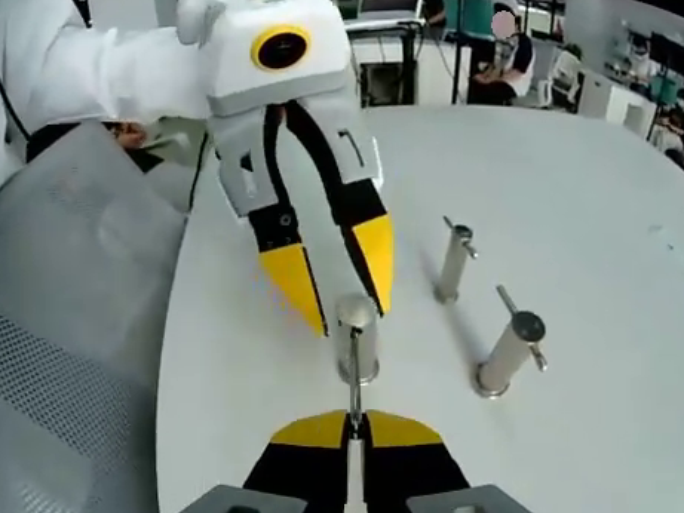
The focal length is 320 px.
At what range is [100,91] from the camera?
186 millimetres

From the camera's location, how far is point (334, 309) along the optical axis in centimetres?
22.5

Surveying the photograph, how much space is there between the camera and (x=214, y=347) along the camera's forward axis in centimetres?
20.5

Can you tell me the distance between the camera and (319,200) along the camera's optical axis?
33.0 centimetres

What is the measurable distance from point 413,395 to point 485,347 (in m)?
0.062

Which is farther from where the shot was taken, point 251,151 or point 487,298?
point 487,298

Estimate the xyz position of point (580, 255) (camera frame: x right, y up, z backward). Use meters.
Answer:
(0.240, 0.004, -0.249)

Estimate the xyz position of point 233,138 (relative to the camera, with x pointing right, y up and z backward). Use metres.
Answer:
(-0.058, 0.064, -0.154)

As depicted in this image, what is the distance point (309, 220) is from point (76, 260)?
222 millimetres

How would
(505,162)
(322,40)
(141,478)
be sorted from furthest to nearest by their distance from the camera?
(505,162) → (141,478) → (322,40)

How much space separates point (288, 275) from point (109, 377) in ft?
0.601

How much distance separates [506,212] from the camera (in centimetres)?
30.0

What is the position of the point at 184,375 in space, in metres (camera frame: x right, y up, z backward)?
(-0.110, -0.082, -0.188)

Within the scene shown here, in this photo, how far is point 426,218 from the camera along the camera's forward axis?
29.7cm

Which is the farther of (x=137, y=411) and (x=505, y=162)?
(x=505, y=162)

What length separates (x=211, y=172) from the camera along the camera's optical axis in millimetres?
406

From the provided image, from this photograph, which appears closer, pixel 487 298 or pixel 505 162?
pixel 487 298

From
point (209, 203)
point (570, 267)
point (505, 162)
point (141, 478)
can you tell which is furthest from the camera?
point (505, 162)

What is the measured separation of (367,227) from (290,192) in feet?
0.696

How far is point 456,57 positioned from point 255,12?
198.1cm

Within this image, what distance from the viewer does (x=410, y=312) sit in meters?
0.219

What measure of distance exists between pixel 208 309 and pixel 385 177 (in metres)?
0.242

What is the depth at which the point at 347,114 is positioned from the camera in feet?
0.544
